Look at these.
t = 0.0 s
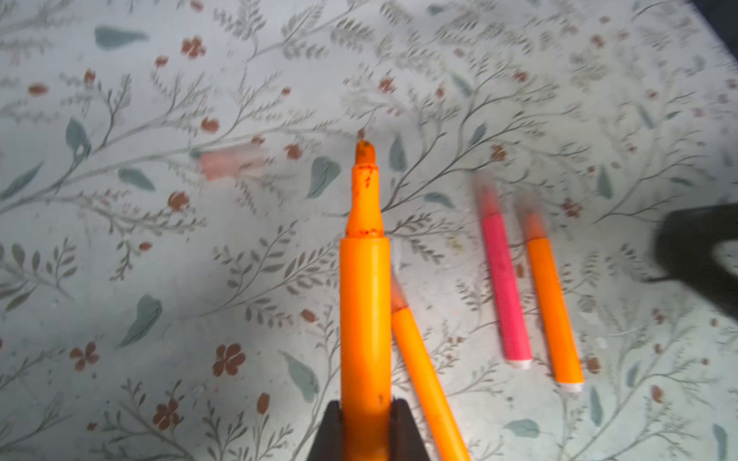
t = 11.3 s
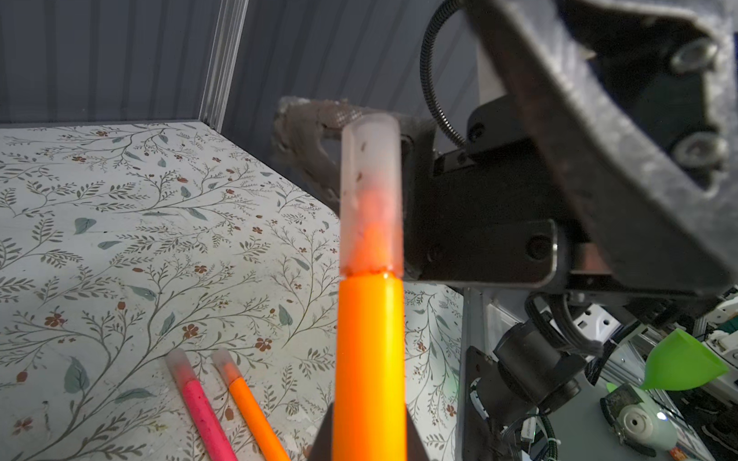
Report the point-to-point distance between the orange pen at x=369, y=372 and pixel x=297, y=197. 60.8 cm.
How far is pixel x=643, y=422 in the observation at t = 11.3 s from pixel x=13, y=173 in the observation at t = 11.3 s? 96.6 cm.
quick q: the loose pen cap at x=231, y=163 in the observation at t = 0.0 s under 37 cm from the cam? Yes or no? Yes.
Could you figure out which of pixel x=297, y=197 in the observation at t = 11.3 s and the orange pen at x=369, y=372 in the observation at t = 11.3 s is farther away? Pixel x=297, y=197 in the observation at t = 11.3 s.
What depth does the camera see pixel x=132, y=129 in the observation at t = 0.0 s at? 19.1 cm.
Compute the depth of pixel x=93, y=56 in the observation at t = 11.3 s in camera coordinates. 50.2 cm.
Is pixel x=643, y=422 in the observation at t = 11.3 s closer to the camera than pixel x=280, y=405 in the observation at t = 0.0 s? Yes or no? No.
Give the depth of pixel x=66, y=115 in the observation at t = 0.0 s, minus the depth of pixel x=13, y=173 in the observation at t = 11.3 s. -17.7 cm.
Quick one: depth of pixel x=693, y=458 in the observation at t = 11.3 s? 51.7 cm.
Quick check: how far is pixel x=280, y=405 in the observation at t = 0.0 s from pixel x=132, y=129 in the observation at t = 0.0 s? 18.0 cm.
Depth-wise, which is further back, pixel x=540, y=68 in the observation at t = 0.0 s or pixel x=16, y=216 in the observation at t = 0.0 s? Pixel x=540, y=68 in the observation at t = 0.0 s.
